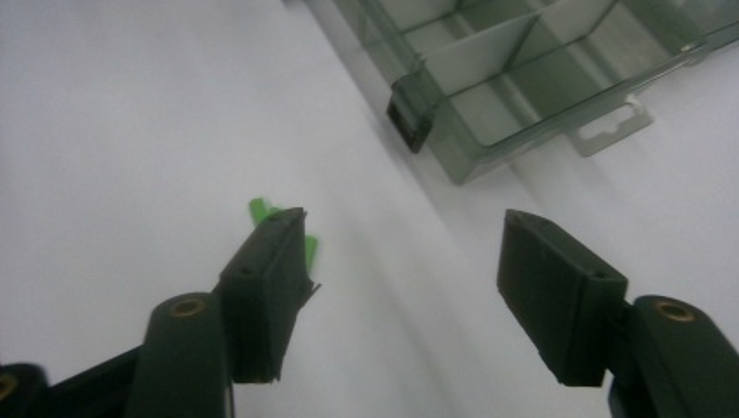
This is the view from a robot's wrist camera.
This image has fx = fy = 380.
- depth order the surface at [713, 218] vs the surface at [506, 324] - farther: The surface at [713, 218]
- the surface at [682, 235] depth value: 7.3 inches
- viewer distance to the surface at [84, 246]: 6.4 inches
